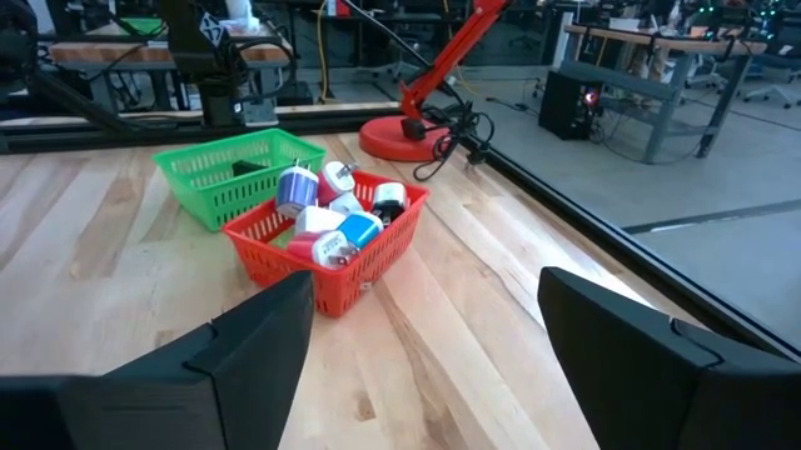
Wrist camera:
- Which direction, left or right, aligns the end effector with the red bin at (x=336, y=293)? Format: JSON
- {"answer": "left"}
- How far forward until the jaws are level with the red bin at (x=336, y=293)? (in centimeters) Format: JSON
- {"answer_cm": 15.6}
